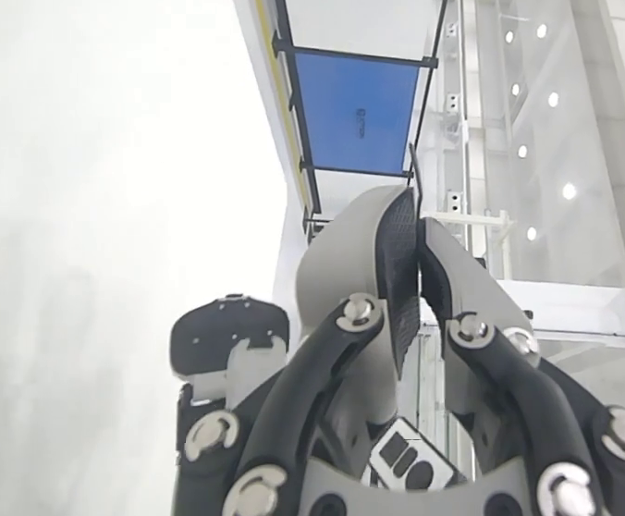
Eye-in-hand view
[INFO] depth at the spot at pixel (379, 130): 2.898 meters
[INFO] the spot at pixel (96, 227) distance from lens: 0.308 meters
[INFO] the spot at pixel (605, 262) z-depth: 3.110 meters
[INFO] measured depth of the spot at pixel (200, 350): 0.251 meters
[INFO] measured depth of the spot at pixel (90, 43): 0.270 meters
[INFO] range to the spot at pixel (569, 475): 0.063 meters
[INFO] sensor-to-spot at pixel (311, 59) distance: 2.406 meters
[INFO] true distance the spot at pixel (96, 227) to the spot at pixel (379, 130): 2.794 meters
